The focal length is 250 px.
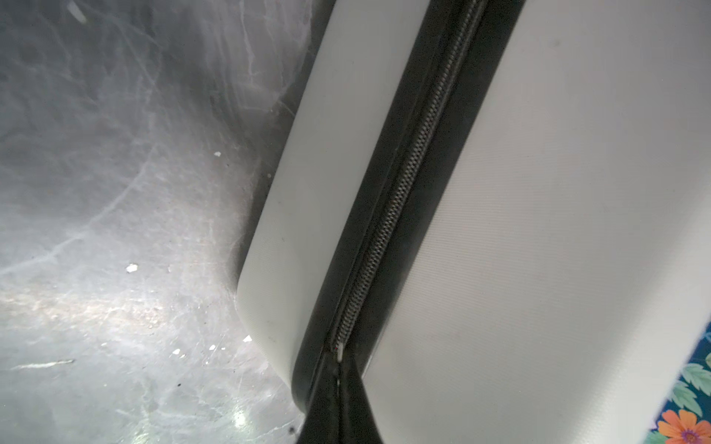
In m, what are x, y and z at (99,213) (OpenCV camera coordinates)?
(-0.113, -0.005, 0.115)

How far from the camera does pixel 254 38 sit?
0.142 m

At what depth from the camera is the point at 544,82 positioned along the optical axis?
0.073 m

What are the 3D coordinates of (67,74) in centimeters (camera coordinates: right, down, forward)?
(-10.5, -5.5, 9.5)

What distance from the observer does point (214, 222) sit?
161 millimetres

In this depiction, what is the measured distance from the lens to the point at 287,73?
165mm

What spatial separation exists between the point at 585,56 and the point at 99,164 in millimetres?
182

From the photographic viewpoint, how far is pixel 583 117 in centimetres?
6.9

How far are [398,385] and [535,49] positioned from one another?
113mm

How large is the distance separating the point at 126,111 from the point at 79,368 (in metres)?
0.127

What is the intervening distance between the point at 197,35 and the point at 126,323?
0.150 meters

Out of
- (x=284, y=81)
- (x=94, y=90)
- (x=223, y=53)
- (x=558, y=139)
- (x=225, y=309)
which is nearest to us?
(x=558, y=139)

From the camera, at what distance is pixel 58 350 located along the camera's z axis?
0.120 meters

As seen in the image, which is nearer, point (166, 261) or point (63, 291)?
point (63, 291)

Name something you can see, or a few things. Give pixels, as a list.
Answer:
- black zipper band (404, 184)

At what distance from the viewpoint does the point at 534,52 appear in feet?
0.241

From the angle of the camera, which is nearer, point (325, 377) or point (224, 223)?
point (325, 377)

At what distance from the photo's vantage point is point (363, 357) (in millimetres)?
95
